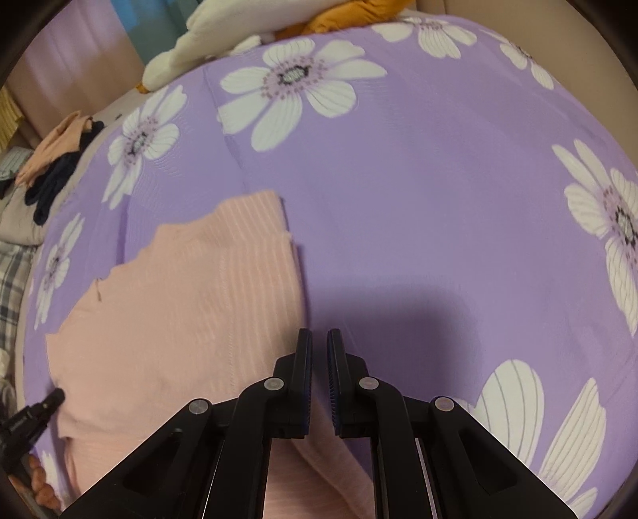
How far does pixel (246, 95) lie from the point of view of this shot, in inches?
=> 10.2 inches
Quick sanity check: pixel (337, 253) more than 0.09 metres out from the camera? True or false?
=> true
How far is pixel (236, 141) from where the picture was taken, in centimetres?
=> 23.7 centimetres
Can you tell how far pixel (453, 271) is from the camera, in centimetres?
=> 13.0 centimetres
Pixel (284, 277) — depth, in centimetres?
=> 14.3 centimetres
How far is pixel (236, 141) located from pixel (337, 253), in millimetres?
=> 191 millimetres
